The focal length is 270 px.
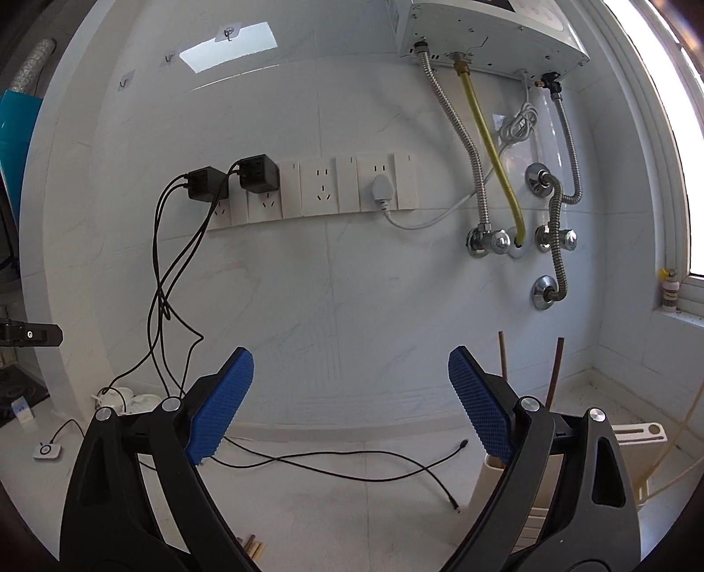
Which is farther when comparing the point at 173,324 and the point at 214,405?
the point at 173,324

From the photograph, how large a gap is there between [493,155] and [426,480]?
19.77 inches

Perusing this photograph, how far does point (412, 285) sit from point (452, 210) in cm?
13.1

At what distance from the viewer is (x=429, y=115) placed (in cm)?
37.1

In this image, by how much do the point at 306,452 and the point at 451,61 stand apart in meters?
0.737

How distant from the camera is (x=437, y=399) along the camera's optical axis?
1.433ft

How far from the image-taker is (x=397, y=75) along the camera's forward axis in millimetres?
362

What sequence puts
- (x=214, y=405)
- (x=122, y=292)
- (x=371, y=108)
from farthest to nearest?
(x=122, y=292)
(x=371, y=108)
(x=214, y=405)

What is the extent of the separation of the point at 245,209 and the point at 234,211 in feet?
0.066

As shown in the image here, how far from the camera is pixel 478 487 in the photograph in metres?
0.173

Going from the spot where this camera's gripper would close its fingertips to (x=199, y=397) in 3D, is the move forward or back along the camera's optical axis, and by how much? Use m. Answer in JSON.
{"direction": "back", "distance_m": 0.056}

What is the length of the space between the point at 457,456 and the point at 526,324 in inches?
10.52

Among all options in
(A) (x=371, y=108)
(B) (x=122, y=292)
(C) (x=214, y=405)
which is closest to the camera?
(C) (x=214, y=405)

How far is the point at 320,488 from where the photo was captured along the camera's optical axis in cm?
32.0

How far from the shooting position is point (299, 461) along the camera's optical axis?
0.384m

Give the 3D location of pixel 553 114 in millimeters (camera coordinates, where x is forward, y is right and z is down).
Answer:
(359, 418, -337)

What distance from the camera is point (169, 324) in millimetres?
427

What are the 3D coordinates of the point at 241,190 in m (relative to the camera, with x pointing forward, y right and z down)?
(0.383, -0.169, -0.137)

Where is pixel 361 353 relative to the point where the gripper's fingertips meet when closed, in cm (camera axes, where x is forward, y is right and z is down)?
(29.7, 1.6, 8.5)

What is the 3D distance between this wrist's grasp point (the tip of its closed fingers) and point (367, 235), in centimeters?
29.0

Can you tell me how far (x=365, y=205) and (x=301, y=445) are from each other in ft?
1.431

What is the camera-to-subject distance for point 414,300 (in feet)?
1.355

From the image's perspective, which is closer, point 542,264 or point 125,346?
point 542,264

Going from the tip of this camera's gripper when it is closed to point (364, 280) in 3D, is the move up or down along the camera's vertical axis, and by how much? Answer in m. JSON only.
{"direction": "up", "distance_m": 0.032}

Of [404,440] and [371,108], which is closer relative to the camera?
[371,108]

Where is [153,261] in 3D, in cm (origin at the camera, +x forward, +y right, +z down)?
(29.2, -26.3, -2.2)

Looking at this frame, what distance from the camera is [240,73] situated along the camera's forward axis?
1.193 feet
